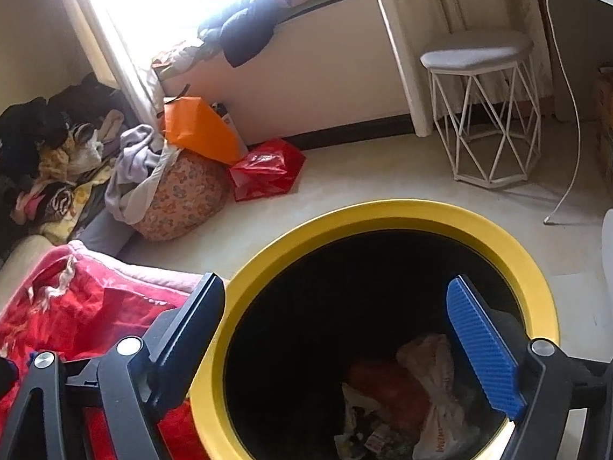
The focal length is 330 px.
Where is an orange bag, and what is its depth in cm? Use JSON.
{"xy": [193, 127], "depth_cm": 141.4}
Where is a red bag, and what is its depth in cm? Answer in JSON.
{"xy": [271, 168], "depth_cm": 147.6}
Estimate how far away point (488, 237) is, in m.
0.235
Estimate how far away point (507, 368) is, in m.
0.068
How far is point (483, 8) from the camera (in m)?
0.915
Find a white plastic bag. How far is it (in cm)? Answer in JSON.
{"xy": [447, 433], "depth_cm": 26.9}
